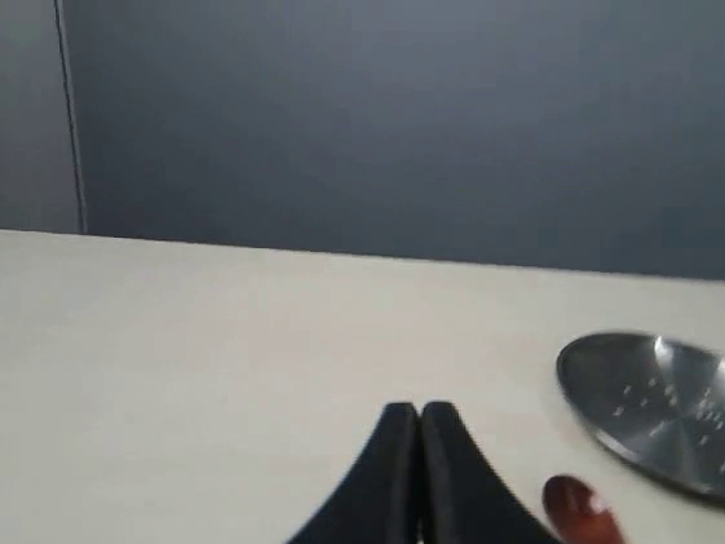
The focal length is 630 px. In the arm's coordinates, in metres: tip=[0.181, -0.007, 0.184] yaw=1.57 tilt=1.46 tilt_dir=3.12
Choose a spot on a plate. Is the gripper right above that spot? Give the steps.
Plate: at (679, 411)
Spot straight below the gripper: below the picture
Offset right in the picture ≈ 0.253 m
Offset up in the picture ≈ 0.314 m
Picture right, in the arm's axes = (cos(yaw), sin(yaw)) = (cos(1.57), sin(1.57)) = (0.001, 1.000)
Picture up, in the arm's axes = (-sin(yaw), cos(yaw)) = (-1.000, 0.001)
Move = offset right × picture right + offset up × picture up = 0.253 × (0.001, 1.000) + 0.314 × (-1.000, 0.001) = (-0.314, 0.253) m
Goal = tip + move = (0.181, -0.007) + (-0.314, 0.253) = (-0.133, 0.246) m
Length of the move = √((-0.314)² + 0.253²) = 0.403 m
Lined up (within 0.02 m)? 0.403 ≥ 0.02, so no
